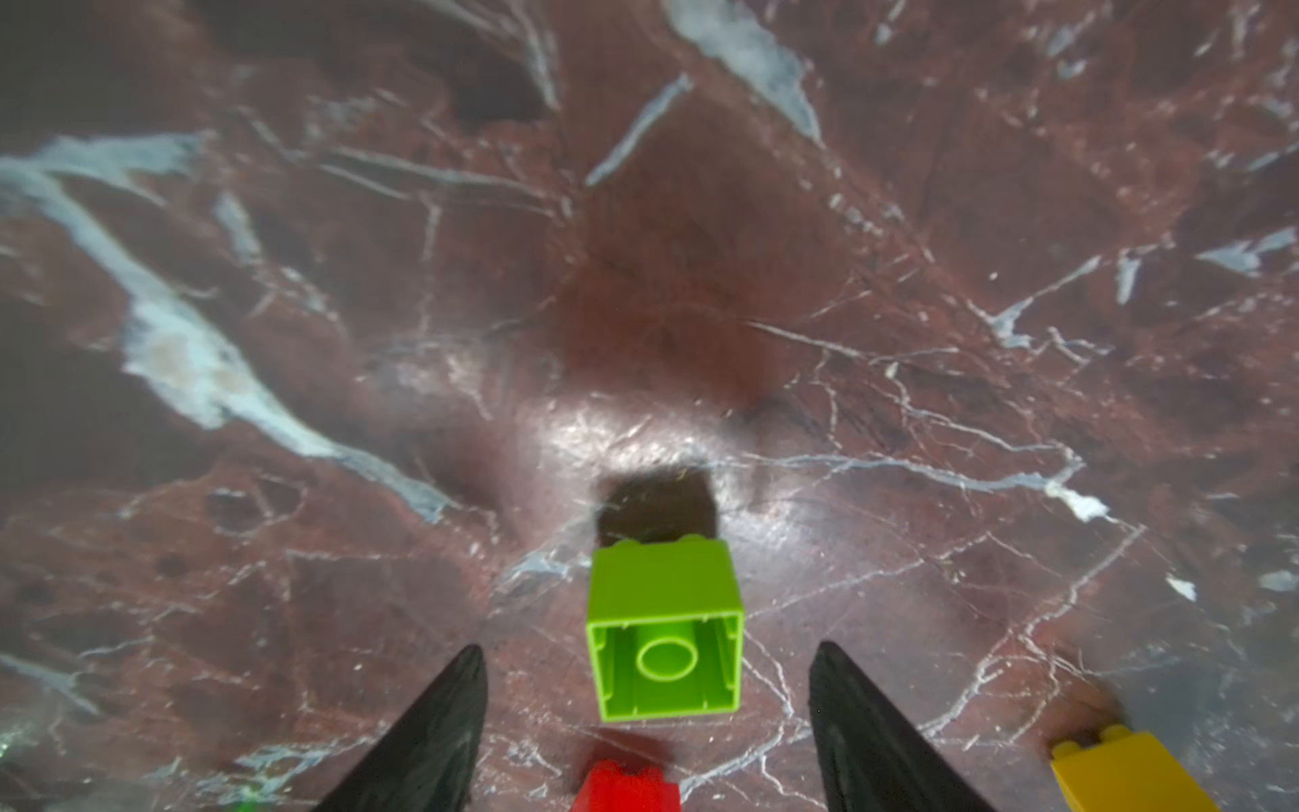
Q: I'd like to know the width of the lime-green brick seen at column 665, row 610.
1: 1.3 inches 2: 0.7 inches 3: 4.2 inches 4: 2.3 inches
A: 1: 1.3 inches
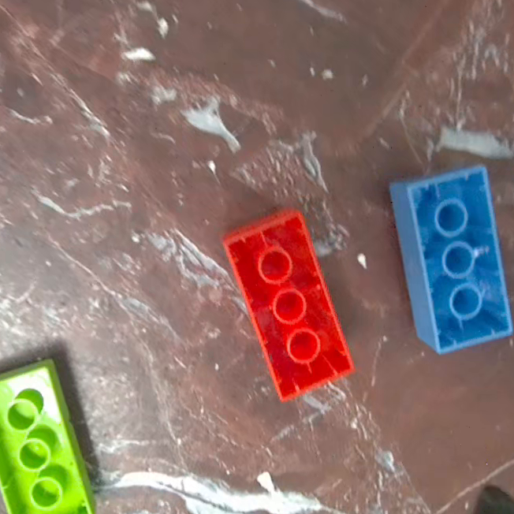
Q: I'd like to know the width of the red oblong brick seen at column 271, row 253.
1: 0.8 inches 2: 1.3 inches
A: 2: 1.3 inches
